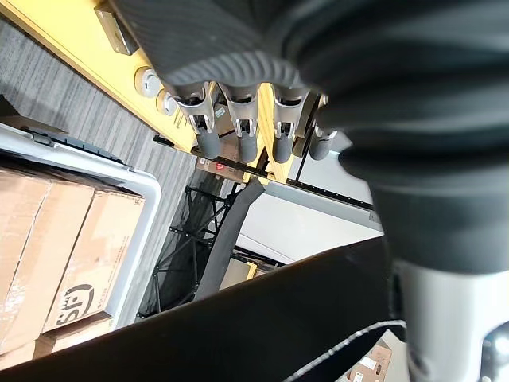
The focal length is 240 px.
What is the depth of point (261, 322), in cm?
9.4
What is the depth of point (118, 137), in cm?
97.5
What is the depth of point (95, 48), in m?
0.576
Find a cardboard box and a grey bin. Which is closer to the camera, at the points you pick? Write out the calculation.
Cardboard box: pixel (75, 263), depth ≈ 38.3 cm
Grey bin: pixel (142, 202), depth ≈ 48.7 cm
Comparison: 38.3 < 48.7
Answer: cardboard box
